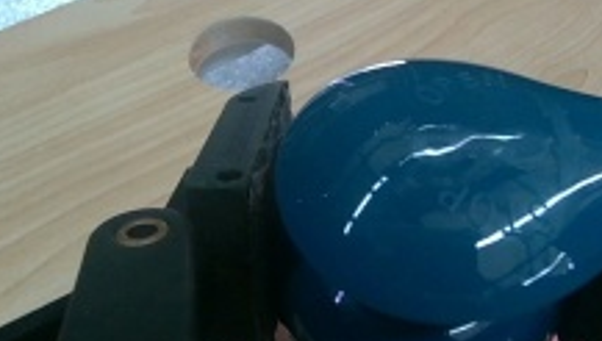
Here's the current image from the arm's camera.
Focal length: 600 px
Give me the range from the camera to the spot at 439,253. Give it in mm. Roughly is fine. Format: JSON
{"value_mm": 65}
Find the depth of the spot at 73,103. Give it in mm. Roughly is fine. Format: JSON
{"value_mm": 272}
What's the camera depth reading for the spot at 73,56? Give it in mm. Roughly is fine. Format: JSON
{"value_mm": 290}
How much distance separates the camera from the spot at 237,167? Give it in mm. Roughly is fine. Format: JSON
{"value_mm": 81}
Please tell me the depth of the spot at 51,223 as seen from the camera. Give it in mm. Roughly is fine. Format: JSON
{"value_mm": 238}
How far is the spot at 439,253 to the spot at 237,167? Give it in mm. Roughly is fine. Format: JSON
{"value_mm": 30}
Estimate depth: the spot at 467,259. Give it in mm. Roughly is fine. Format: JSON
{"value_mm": 65}
